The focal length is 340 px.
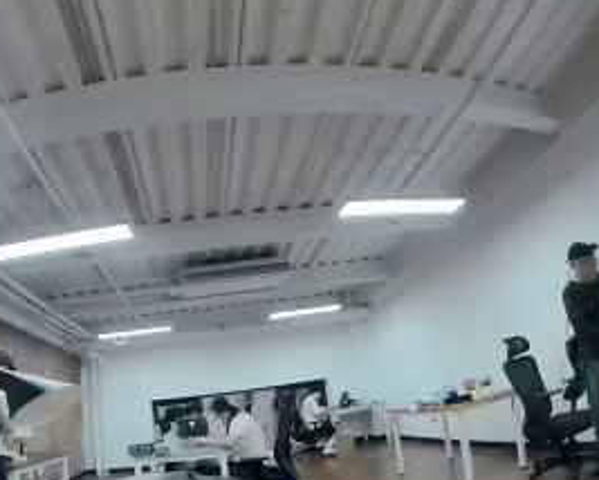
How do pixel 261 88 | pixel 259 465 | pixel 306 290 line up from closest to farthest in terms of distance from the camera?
pixel 261 88 < pixel 259 465 < pixel 306 290

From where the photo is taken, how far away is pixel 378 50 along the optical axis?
2.18 metres

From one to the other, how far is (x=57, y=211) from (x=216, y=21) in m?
2.07

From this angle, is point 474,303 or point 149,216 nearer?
point 149,216

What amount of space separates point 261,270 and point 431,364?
266.4 centimetres

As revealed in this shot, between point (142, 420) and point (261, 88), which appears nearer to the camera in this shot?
point (261, 88)

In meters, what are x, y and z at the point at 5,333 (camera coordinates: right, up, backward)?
(-3.363, -0.980, -2.842)

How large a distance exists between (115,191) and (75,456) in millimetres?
4439

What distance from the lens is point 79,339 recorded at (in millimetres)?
4486

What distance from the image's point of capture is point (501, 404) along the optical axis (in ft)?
11.43

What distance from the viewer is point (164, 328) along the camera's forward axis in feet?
15.61

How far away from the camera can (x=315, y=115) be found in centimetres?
256.6

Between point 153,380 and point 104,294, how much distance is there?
165.7 centimetres

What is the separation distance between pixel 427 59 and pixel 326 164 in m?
1.18

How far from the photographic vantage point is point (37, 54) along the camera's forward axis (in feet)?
4.65

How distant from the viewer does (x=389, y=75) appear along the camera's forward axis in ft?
7.43

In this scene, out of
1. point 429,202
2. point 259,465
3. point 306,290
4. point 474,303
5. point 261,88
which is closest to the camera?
point 261,88

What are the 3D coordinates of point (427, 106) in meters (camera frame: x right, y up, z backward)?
(0.859, 0.878, -2.300)

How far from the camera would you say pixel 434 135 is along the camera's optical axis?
309.4 cm

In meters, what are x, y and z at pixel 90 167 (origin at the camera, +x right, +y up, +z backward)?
(-1.527, 0.620, -2.261)

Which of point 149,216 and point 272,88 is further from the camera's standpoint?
point 149,216

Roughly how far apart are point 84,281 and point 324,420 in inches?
172.47

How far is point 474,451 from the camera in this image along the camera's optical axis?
3.50 metres
